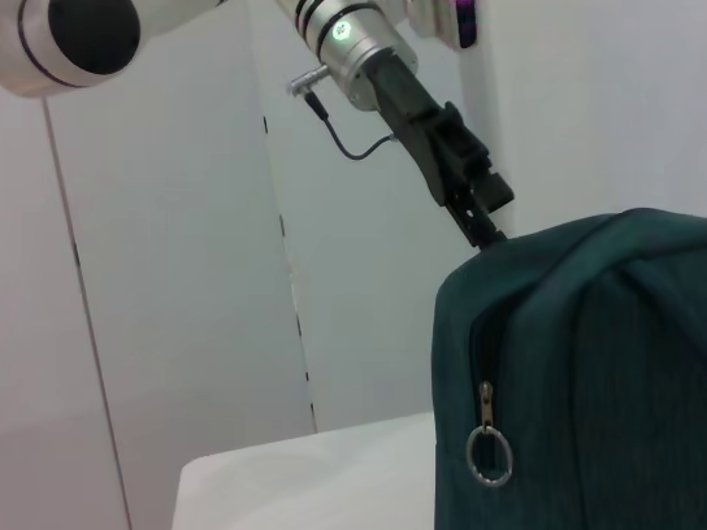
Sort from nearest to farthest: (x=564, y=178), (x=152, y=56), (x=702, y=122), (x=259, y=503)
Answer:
1. (x=259, y=503)
2. (x=702, y=122)
3. (x=564, y=178)
4. (x=152, y=56)

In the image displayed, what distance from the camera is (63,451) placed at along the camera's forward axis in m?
1.616

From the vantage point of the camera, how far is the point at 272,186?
62.52 inches

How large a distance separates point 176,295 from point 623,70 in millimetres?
1012

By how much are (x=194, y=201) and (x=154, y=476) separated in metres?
0.571

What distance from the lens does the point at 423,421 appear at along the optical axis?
31.48 inches

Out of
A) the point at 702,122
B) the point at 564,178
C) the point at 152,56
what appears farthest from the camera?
the point at 152,56

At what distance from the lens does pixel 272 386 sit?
64.66 inches

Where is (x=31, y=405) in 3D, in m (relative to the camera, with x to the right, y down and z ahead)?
(-0.639, 0.281, 1.601)

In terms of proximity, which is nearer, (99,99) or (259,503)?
(259,503)

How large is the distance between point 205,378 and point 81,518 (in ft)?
1.248

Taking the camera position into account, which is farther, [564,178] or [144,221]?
[144,221]

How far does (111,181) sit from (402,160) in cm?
57.8

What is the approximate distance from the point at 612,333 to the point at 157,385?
1.376 meters

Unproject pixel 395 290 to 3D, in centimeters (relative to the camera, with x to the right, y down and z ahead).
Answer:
(8.3, 5.0, 154.7)

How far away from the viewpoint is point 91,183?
1.571m

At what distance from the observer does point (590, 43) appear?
0.955 meters

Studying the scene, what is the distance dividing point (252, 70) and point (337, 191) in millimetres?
287

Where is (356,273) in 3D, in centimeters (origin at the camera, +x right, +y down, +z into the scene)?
(0.6, 1.7, 156.7)

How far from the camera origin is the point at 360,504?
0.613 meters

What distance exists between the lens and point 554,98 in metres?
1.065

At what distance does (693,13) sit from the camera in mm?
770
